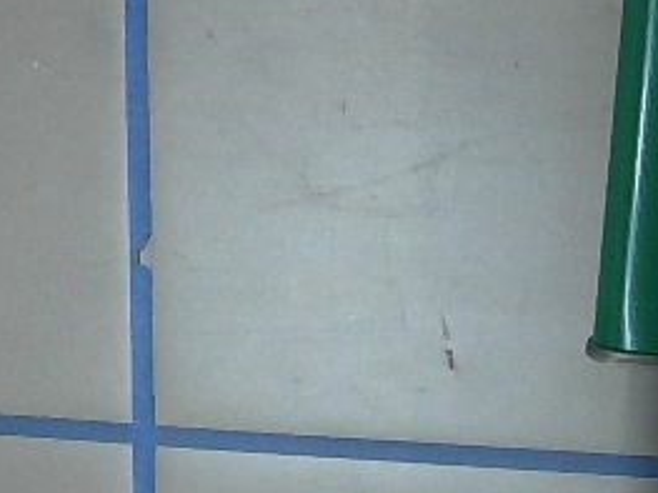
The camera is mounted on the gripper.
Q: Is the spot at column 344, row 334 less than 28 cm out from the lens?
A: No.
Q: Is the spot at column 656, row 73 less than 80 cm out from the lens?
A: Yes.
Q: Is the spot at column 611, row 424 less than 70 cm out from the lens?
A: Yes.
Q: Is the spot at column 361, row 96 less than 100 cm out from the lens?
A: Yes.
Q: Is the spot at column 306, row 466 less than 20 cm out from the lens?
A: No.
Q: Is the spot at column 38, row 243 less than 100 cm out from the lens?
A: Yes.
